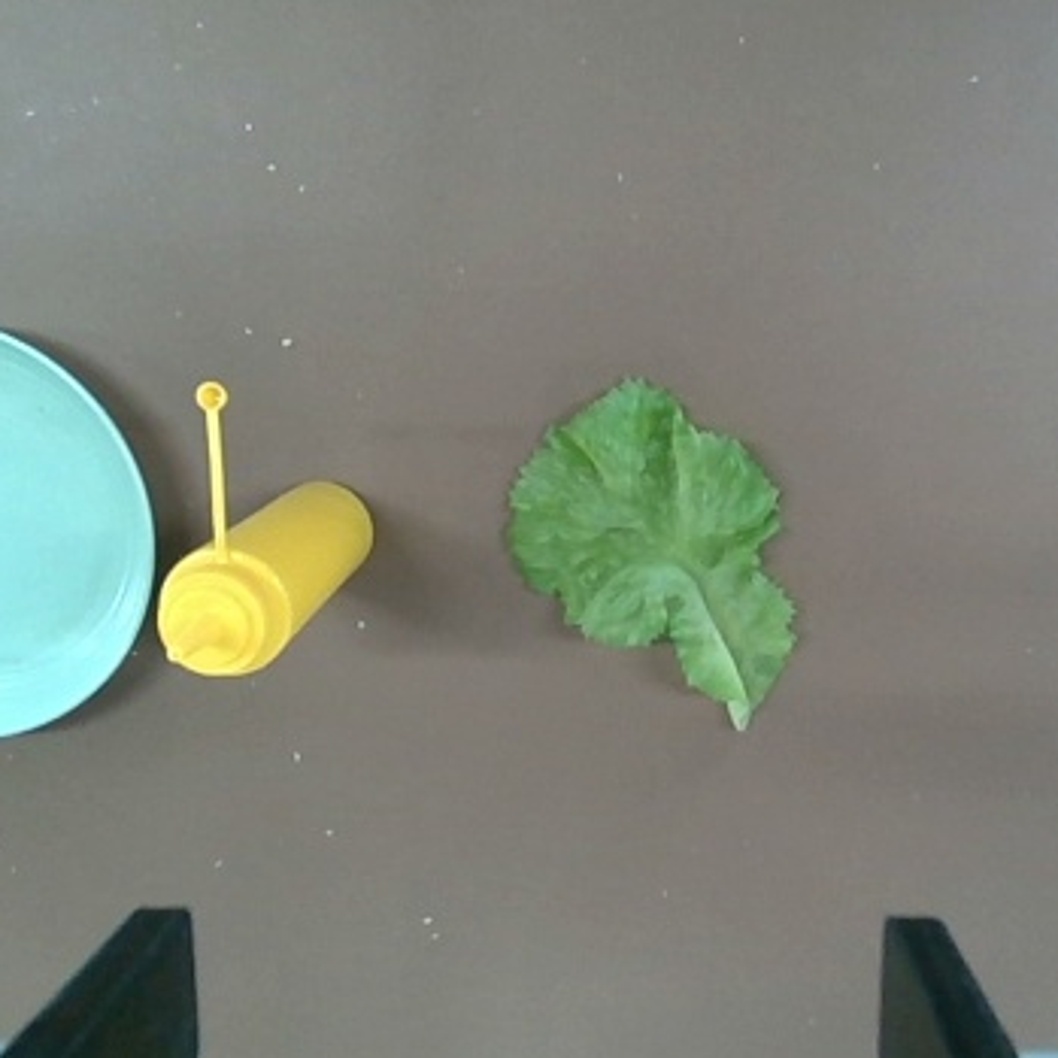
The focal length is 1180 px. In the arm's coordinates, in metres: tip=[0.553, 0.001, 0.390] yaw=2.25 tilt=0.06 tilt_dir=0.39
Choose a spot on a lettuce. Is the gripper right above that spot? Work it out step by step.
Lettuce: pixel (641, 513)
Going straight down, the gripper lands at: (607, 505)
Gap right in the image ≈ 0.015 m
Gap up in the image ≈ -0.004 m
Image right, in the arm's axes = (cos(yaw), sin(yaw)) = (cos(2.25), sin(2.25)) = (-0.628, 0.778)
Image up, in the arm's axes = (-sin(yaw), cos(yaw)) = (-0.778, -0.628)
Move = gap right · image right + gap up · image up = 0.015 · (-0.628, 0.778) + (-0.004) · (-0.778, -0.628) = (-0.006, 0.014) m
Target = tip + move = (0.553, 0.001) + (-0.006, 0.014) = (0.547, 0.015) m
Length of the move = √((-0.006)² + 0.014²) = 0.015 m
Lined up (within 0.02 m)? 0.015 < 0.02, so yes
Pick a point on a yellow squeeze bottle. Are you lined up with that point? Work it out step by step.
Yellow squeeze bottle: pixel (244, 589)
Going straight down, the gripper lands at: (607, 505)
Gap right in the image ≈ -0.124 m
Gap up in the image ≈ -0.006 m
Image right, in the arm's axes = (cos(yaw), sin(yaw)) = (cos(2.25), sin(2.25)) = (-0.628, 0.778)
Image up, in the arm's axes = (-sin(yaw), cos(yaw)) = (-0.778, -0.628)
Move = gap right · image right + gap up · image up = -0.124 · (-0.628, 0.778) + (-0.006) · (-0.778, -0.628) = (0.083, -0.093) m
Target = tip + move = (0.553, 0.001) + (0.083, -0.093) = (0.636, -0.092) m
Length of the move = √(0.083² + (-0.093)²) = 0.125 m
Lined up (within 0.02 m)? 0.125 ≥ 0.02, so no
